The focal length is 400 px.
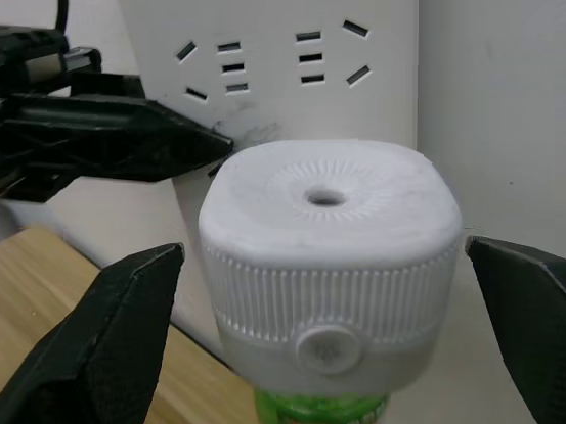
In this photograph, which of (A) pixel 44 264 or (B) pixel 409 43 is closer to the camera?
(B) pixel 409 43

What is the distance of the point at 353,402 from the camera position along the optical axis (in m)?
0.106

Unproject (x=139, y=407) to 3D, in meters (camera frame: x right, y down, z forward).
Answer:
(-0.027, 0.036, 0.074)

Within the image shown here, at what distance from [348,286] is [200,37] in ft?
0.302

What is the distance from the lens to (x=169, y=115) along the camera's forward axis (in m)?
0.129

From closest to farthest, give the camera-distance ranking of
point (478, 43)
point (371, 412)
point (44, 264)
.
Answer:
point (371, 412) → point (478, 43) → point (44, 264)

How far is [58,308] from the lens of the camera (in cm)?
44.9

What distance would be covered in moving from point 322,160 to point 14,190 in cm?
11.5

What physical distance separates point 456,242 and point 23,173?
14.3 centimetres

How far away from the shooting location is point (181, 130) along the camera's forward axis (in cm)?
12.9

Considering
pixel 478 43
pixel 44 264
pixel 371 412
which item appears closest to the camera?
pixel 371 412

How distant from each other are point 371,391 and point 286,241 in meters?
0.042

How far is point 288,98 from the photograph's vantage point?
0.133 meters

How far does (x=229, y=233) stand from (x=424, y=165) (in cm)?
5.5

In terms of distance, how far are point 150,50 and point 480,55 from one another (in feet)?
0.390

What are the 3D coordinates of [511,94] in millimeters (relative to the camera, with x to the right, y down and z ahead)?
(87, -45, 148)

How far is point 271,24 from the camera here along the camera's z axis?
12.1 cm

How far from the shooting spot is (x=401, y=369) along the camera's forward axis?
0.087 m

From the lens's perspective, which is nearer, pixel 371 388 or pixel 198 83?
pixel 371 388

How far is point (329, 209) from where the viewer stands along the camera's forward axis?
8.7cm

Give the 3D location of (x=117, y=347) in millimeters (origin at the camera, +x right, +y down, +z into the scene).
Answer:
(-27, 23, 66)

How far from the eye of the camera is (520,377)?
0.078 m

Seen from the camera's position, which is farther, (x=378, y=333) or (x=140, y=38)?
(x=140, y=38)
